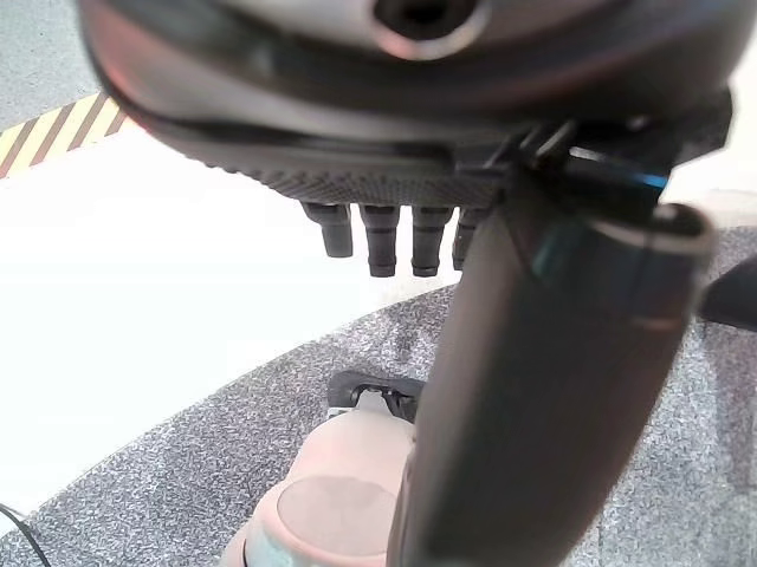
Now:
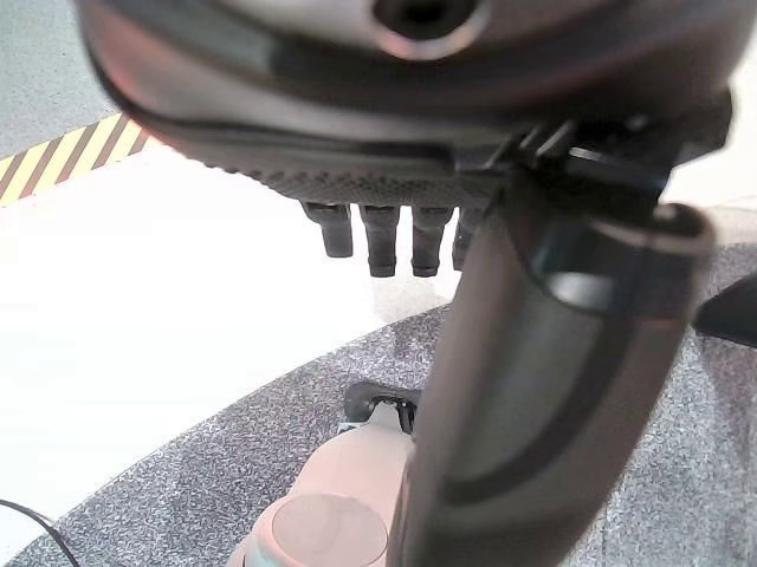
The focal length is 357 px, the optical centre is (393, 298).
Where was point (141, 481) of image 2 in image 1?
[114, 474]
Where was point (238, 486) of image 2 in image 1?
[216, 479]
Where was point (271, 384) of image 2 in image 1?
[251, 373]
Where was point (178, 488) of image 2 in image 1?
[153, 481]
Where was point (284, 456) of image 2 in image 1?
[264, 448]
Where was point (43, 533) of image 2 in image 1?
[13, 528]
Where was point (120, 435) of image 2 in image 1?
[92, 426]
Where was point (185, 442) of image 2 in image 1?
[160, 433]
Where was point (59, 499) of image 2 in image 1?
[30, 492]
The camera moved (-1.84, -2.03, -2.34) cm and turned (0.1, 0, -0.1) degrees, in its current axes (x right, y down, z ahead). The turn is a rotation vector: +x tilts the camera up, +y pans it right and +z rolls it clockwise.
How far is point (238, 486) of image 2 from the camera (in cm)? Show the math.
Same point in image 1: (216, 479)
Lens distortion: small
Corrected for the turn = (216, 479) rotated by (-0.1, 0, 0.1) degrees = (216, 479)
Parallax in x = 216 - 238 = -22 px
Pixels from centre = 216 - 393 = -177 px
Depth = (focal length * move right - pixels from centre * move ahead) / parallax = (357 * (-1.84) - (-177) * (-2.34)) / (-22) = (-656.88 - 414.18) / (-22) = -1071.06 / (-22) = 48.7 cm
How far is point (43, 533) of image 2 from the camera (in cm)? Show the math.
Same point in image 1: (13, 528)
Lens distortion: too large to triangulate
Depth: about 46.7 cm
